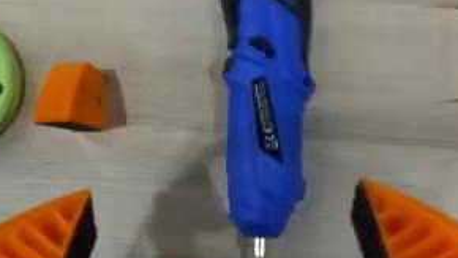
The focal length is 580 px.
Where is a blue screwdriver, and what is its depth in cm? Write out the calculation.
Location: (267, 5)
Edges: (230, 89), (313, 87)
Span in the image = √((313 − 230)² + (89 − 87)²) = 83 px
Actual span ≈ 5.3 cm
Depth = focal length × actual span / span in the image = 580 × 5.3 / 83 = 37.0 cm
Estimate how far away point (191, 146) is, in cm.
38.6
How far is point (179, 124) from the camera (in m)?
0.386
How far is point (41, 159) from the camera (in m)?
0.389
